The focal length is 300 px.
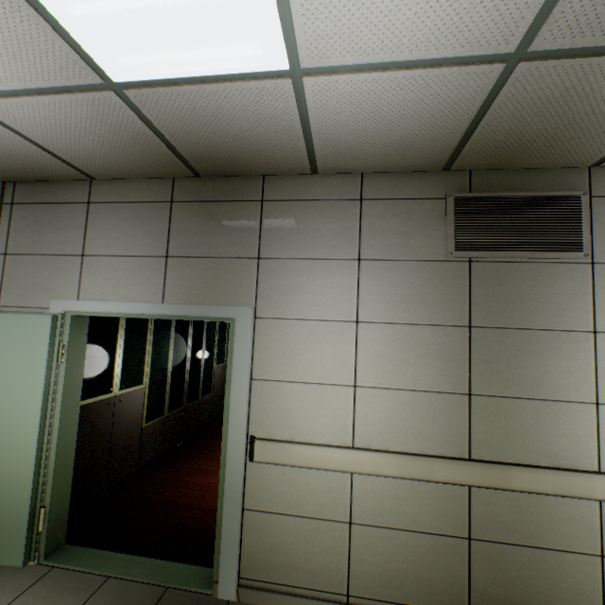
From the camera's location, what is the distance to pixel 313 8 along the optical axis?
119cm

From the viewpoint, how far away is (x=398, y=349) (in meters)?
2.27

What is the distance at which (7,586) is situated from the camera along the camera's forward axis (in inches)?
89.7

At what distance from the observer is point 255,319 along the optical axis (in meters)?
2.45

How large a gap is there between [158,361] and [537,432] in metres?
4.34

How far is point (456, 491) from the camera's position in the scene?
2.13m

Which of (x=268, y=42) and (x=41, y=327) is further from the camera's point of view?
(x=41, y=327)

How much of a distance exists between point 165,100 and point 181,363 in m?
4.08

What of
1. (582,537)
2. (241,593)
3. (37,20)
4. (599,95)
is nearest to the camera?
(37,20)

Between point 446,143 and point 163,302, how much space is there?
8.02 feet

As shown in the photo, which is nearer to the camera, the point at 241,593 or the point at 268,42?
the point at 268,42

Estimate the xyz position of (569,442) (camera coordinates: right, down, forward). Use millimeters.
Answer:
(1824, 959, 2066)

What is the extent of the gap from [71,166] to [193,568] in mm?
3485

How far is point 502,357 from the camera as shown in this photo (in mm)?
2172

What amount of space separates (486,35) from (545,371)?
2.05 meters

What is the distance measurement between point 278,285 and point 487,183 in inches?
69.9

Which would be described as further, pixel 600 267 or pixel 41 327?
pixel 41 327

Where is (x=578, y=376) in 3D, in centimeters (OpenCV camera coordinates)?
(191, 51, 210)

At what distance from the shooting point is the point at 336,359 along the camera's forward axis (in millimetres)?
2330

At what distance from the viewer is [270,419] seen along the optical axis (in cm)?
236

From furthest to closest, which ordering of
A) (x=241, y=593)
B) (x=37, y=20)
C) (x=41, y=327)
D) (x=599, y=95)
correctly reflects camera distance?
1. (x=41, y=327)
2. (x=241, y=593)
3. (x=599, y=95)
4. (x=37, y=20)

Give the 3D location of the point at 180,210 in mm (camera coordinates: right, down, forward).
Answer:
(-1063, -800, 2627)

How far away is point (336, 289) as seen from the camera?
2.38m
